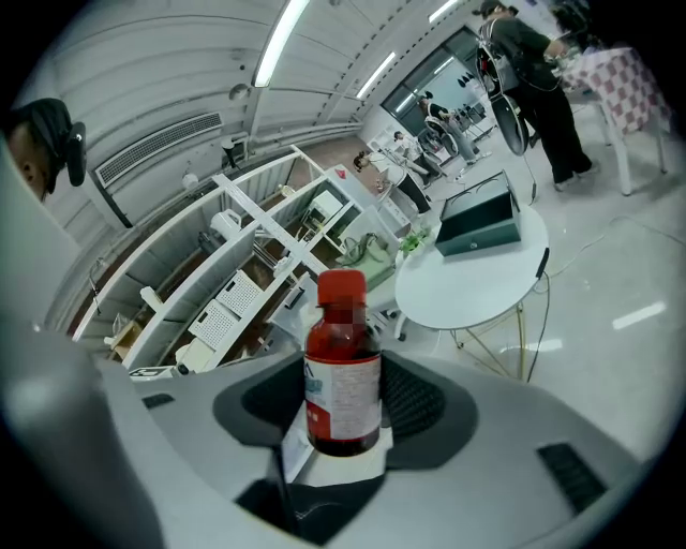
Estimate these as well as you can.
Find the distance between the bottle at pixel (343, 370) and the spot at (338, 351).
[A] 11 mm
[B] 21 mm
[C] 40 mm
A
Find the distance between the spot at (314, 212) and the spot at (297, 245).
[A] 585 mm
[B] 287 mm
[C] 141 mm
A
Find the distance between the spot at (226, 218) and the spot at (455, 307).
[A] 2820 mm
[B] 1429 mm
B
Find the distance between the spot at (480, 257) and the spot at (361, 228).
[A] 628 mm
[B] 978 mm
B
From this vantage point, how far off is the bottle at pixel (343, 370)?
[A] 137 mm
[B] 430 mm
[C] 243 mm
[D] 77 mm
D
